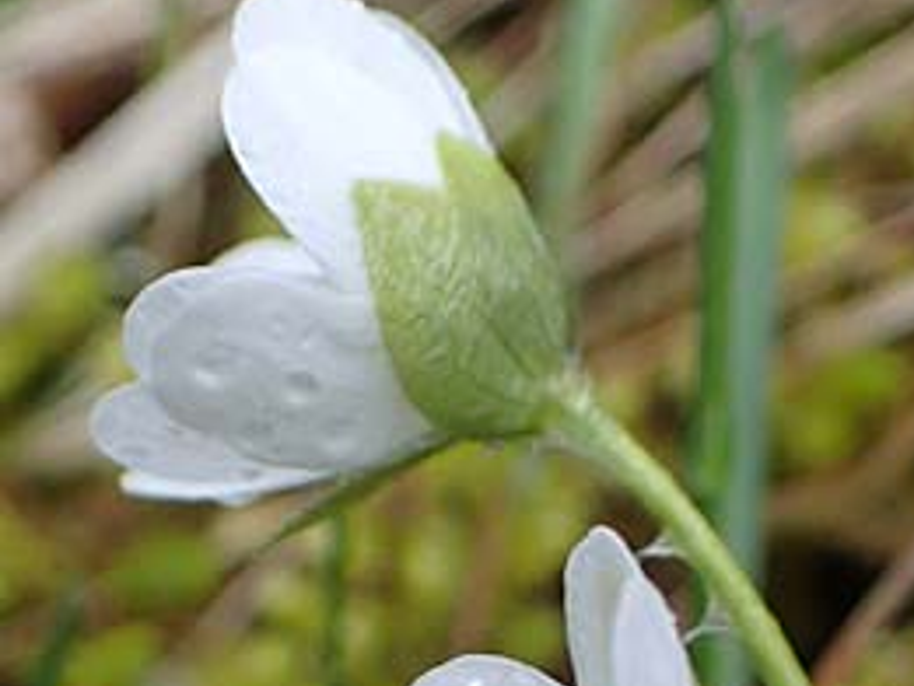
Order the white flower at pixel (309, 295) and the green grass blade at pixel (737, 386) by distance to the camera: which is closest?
The white flower
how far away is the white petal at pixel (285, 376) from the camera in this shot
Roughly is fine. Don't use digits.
Sixteen centimetres
